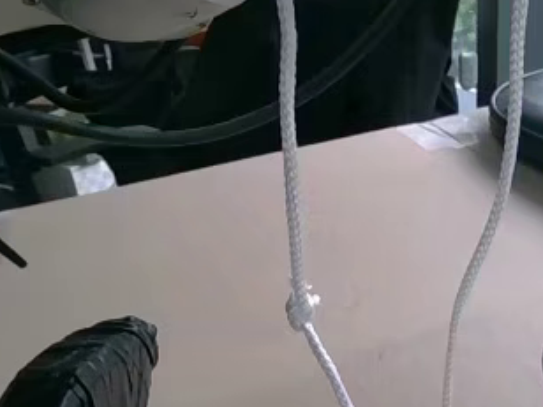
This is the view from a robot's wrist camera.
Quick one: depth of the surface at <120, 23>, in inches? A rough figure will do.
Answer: I'd say 7 in.
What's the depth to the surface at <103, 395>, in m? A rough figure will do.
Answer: Somewhere near 0.08 m.
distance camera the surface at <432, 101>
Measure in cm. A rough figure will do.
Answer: 81 cm from the camera.
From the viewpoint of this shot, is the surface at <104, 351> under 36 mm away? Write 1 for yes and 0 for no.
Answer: 0
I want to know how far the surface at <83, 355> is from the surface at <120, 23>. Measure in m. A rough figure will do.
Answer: 0.12 m
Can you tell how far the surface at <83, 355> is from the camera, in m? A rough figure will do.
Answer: The camera is 0.08 m from the surface at <83, 355>.
